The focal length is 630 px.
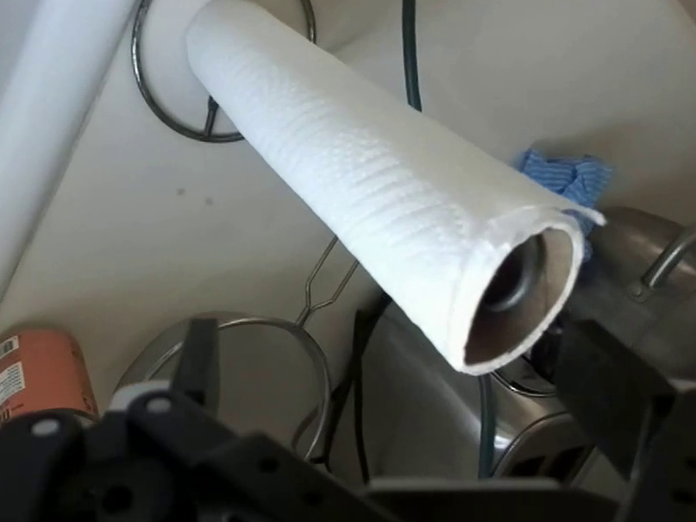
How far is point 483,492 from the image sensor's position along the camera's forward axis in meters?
0.098

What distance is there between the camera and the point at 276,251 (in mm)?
510

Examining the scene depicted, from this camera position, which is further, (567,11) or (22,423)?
(567,11)

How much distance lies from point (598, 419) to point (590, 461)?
1.592 feet

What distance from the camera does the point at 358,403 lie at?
57.7cm

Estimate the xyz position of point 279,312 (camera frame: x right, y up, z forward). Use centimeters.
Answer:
(-6.0, -4.5, 54.7)

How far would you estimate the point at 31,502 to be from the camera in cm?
8.4

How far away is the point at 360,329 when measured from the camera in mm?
602

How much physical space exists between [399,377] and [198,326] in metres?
0.436

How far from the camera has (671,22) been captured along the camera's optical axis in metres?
0.605

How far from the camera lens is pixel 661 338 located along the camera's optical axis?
2.019 ft

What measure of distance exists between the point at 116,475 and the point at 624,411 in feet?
0.337

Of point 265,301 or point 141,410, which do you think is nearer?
point 141,410

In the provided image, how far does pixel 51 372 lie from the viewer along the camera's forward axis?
39.0 centimetres

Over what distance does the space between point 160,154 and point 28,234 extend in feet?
0.333

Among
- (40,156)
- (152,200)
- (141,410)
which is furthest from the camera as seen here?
(152,200)

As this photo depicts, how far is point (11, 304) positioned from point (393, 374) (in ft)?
1.061

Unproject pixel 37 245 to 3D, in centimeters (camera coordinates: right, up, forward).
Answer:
(-20.8, 1.1, 40.3)

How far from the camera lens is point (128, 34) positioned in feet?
1.204

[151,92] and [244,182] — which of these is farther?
[244,182]

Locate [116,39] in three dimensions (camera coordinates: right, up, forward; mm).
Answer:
(-137, 131, 362)

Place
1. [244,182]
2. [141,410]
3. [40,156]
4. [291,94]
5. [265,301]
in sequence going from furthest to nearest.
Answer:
[265,301], [244,182], [40,156], [291,94], [141,410]

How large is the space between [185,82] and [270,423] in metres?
0.345
